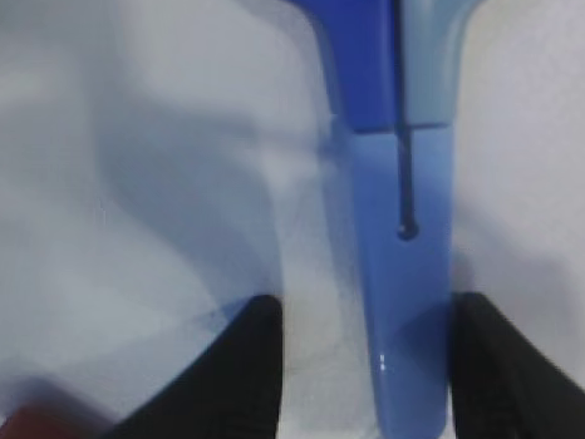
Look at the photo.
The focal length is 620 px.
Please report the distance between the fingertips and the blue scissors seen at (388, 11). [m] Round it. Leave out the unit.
0.06
